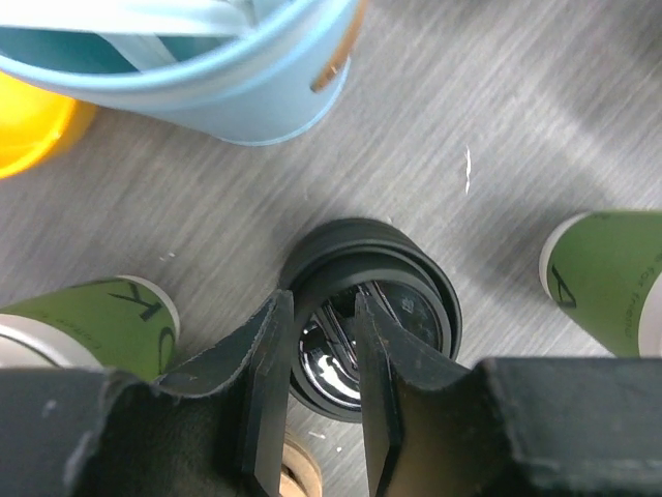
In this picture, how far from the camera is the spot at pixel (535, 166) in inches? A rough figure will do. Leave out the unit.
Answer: 9
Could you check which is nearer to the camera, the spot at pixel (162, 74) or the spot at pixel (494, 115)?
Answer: spot at pixel (162, 74)
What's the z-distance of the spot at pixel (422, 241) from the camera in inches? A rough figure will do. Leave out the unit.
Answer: 9
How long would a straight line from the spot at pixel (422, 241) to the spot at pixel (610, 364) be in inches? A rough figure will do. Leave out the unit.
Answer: 8
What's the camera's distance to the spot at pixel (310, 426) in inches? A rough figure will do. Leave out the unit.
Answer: 10
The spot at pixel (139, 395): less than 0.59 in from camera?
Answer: Nope.
